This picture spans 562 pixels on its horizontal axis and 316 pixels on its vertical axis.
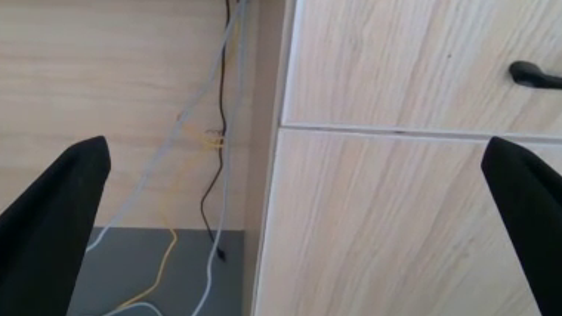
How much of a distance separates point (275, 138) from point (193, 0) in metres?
0.425

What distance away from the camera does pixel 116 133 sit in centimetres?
92.1

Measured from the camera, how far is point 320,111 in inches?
14.31

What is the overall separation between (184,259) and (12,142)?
17.22 inches

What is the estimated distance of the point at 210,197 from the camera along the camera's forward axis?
106.3 centimetres

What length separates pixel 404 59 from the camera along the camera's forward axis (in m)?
0.336

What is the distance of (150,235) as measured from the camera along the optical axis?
3.680 feet

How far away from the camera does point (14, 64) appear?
2.616ft

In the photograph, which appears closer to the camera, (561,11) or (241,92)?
(561,11)

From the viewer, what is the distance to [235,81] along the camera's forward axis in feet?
2.764

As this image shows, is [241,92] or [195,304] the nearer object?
[241,92]

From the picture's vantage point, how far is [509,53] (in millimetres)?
340

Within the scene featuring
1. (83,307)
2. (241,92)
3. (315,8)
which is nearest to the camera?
(315,8)

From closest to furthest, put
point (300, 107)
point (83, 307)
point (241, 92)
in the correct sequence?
point (300, 107) < point (241, 92) < point (83, 307)

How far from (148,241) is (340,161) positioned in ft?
2.694

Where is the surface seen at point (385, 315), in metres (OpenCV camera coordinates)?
(0.125, 0.191, 0.580)

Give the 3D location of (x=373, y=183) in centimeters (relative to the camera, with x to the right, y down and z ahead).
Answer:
(8.0, 2.4, 42.1)

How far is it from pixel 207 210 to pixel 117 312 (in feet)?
0.953

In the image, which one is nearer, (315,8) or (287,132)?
(315,8)

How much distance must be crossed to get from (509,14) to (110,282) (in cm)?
96.9

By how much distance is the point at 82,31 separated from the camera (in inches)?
29.85

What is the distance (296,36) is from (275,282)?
0.967ft

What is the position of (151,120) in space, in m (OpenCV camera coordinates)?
(-0.242, -0.068, 0.895)
